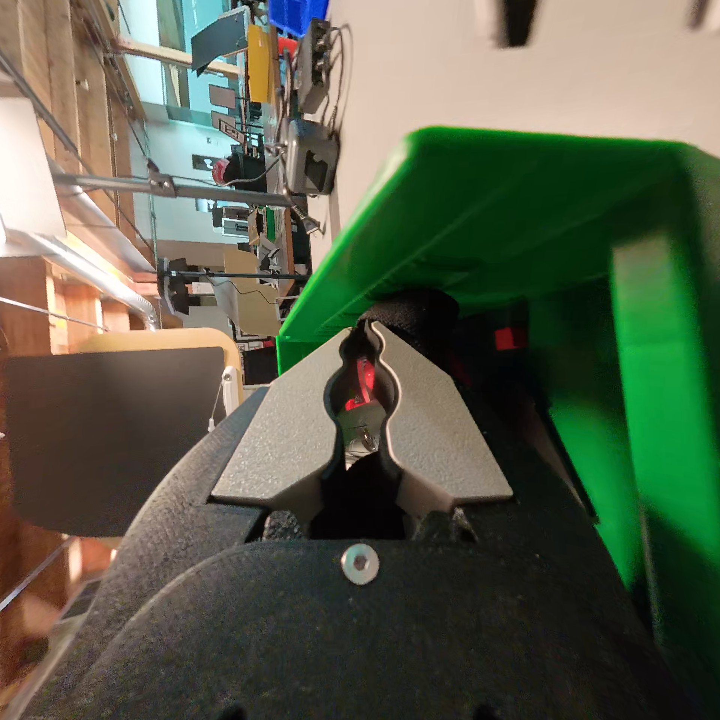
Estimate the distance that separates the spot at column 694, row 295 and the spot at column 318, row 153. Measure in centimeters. 43.5 centimeters.
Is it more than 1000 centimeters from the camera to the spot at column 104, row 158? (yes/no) No.
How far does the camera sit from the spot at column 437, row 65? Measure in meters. 0.202 meters.
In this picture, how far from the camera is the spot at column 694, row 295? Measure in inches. 2.4 inches.
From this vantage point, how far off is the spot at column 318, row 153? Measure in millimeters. 391 millimeters.
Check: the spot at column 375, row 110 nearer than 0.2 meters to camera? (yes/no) No.
